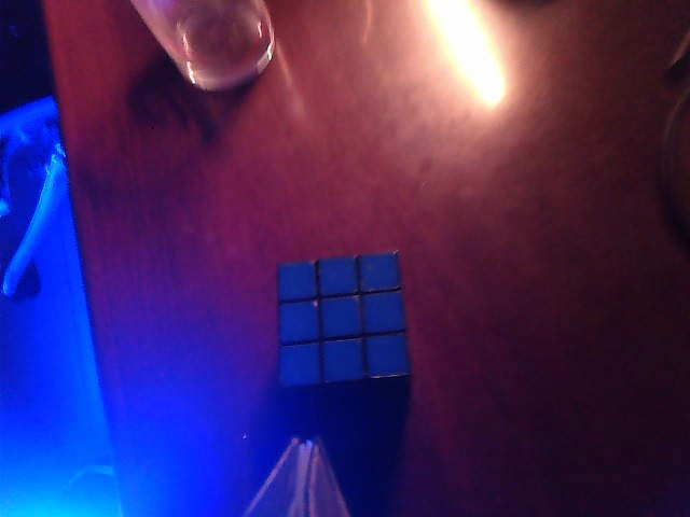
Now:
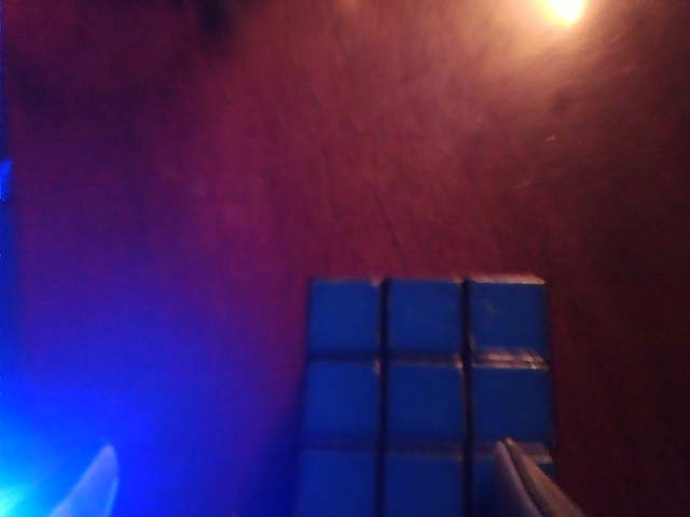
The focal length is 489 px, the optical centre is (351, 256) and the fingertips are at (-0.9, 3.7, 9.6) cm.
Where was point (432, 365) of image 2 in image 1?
[343, 298]
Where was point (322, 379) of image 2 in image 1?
[288, 313]
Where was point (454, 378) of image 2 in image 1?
[354, 302]
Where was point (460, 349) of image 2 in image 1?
[356, 288]
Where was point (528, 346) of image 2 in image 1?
[389, 282]
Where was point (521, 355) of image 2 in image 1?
[385, 287]
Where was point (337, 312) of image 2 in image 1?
[293, 279]
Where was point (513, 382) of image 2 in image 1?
[383, 300]
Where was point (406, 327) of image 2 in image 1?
[329, 282]
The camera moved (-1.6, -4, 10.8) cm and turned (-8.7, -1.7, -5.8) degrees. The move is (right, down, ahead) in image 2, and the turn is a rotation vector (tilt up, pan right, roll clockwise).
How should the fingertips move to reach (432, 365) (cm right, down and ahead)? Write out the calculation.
In image 1: (343, 298)
Lens distortion: small
Corrected for the turn = (343, 298) rotated by (8.7, 1.7, 5.8) degrees = (357, 223)
Shift in y = 223 - 365 = -142 px
Pixels from centre = 223 - 256 = -33 px
Depth = (focal length × move down - pixels from centre × move ahead) / shift = (489 × (-4) - (-33) × 10.8) / (-142) = (-1956 - (-356.4)) / (-142) = -1599.6 / (-142) = 11.3 cm
Right of the camera = (x - centre x) × depth / focal length = (432 - 351) × 11.3 / 489 = 1.9 cm
Down from the camera = (y - centre y) × depth / focal length = (365 - 256) × 11.3 / 489 = 2.5 cm
From the fingertips = (right, down, depth) - fingertips = (1.9, 2.5, 11.3) - (-0.9, 3.7, 9.6) = (2.8, -1.2, 1.7) cm
Between the fingers? no
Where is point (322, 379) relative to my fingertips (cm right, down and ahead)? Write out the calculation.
In image 1: (288, 313)
Lens distortion: small
Corrected for the turn = (288, 313) rotated by (8.7, 1.7, 5.8) degrees = (301, 233)
Shift in y = 233 - 379 = -146 px
Pixels from centre = 233 - 256 = -23 px
Depth = (focal length × move down - pixels from centre × move ahead) / shift = (489 × (-4) - (-23) × 10.8) / (-146) = (-1956 - (-248.4)) / (-146) = -1707.6 / (-146) = 11.7 cm
Right of the camera = (x - centre x) × depth / focal length = (322 - 351) × 11.7 / 489 = -0.7 cm
Down from the camera = (y - centre y) × depth / focal length = (379 - 256) × 11.7 / 489 = 2.9 cm
From the fingertips = (right, down, depth) - fingertips = (-0.7, 2.9, 11.7) - (-0.9, 3.7, 9.6) = (0.2, -0.8, 2.1) cm
Between the fingers? no
